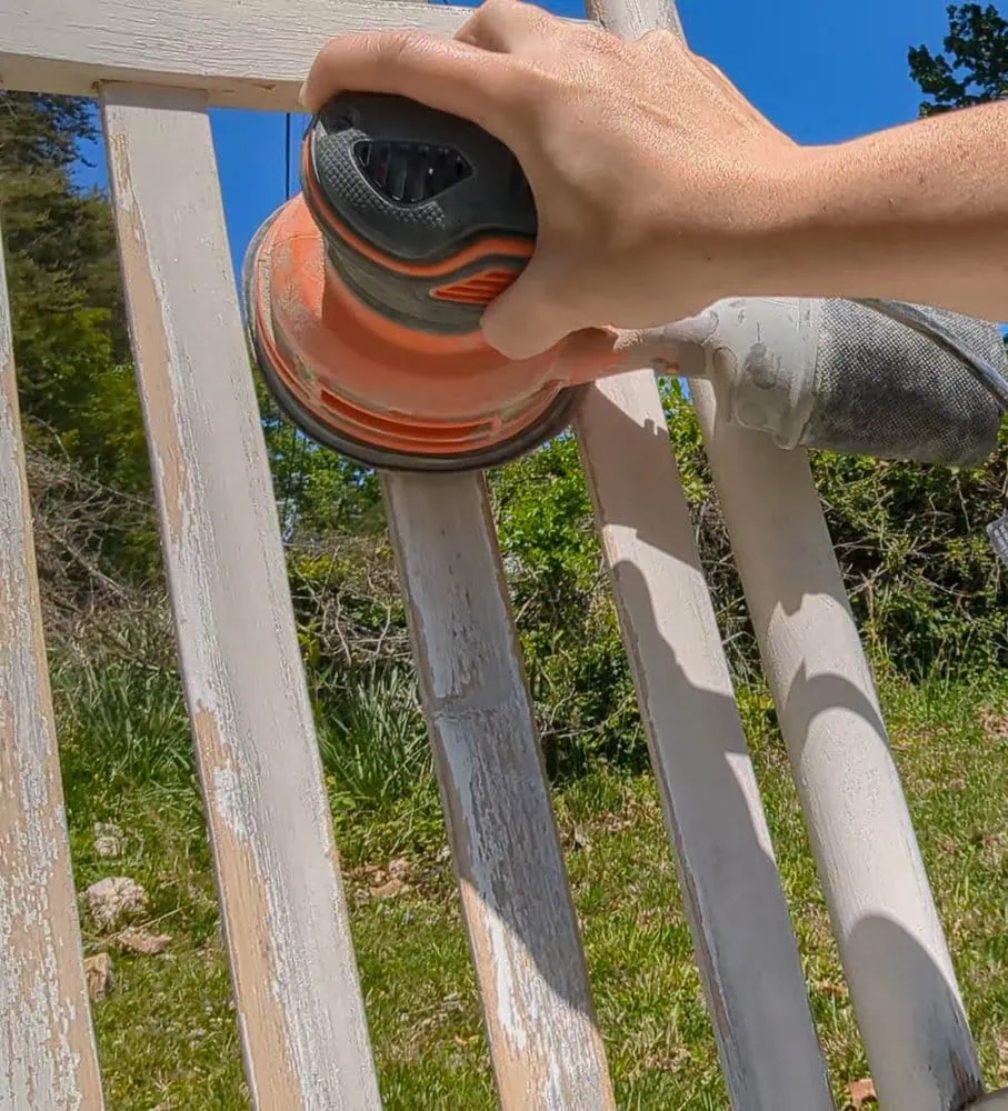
What depth would a depth sensor at the camera report for the sander black rubber grip at (418,209)? (in cm)

57.7 centimetres

The sander vent slot at (409,169) or pixel (838,391): which one is farther away from the camera?

Pixel (838,391)

the depth at pixel (295,744)? (in cm)

62.6 centimetres

Could you estimate how far pixel (28,869) is from the camera? (in cm)

57.8 centimetres

Where along the depth axis is pixel (378,52), counting from the camera? (in cm)

57.5 centimetres

how far between pixel (295,744) and the sander black rubber grip at (418,209)
(in cm)

19.0 centimetres

